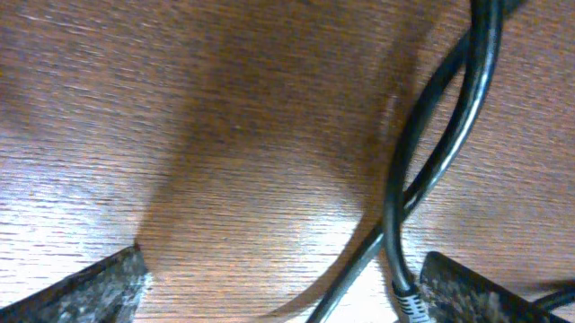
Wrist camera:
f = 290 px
What's the distance from my viewpoint to pixel (378, 69)?
Answer: around 8.4 centimetres
What's the distance from my viewpoint to pixel (265, 258)?
Answer: around 10.3 centimetres
What's the distance from my viewpoint to pixel (414, 297)?
Answer: around 11.1 centimetres
What's the distance from my viewpoint to pixel (274, 141)?
Answer: around 8.8 centimetres
What's the distance from my viewpoint to pixel (393, 309)?
Answer: around 11.9 centimetres
What's the distance from my viewpoint to pixel (365, 103)?
Answer: around 8.7 centimetres
